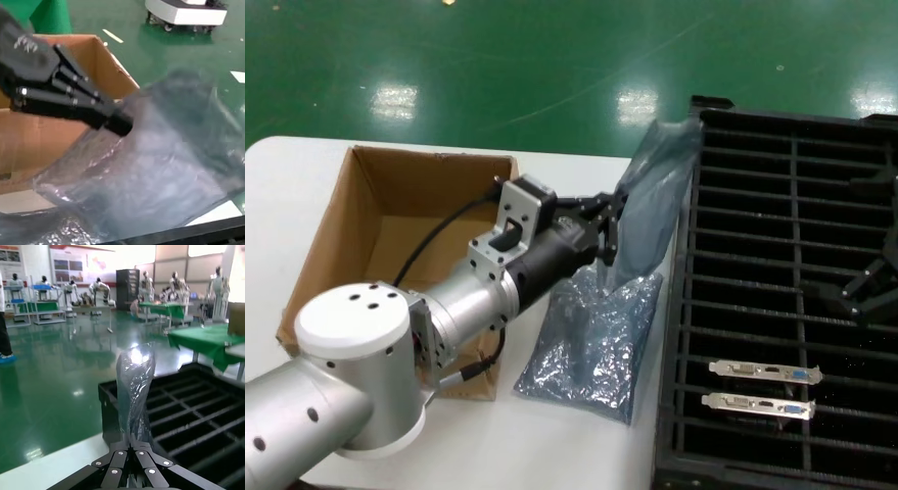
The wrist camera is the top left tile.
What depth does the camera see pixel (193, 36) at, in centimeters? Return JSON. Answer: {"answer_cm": 347.4}
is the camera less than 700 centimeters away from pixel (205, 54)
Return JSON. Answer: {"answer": true}
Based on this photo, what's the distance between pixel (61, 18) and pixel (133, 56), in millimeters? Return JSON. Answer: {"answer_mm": 1286}
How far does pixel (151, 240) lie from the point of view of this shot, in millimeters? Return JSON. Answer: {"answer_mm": 389}
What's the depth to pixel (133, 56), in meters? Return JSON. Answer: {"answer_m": 2.822}
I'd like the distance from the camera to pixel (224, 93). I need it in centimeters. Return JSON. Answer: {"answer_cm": 262.9}
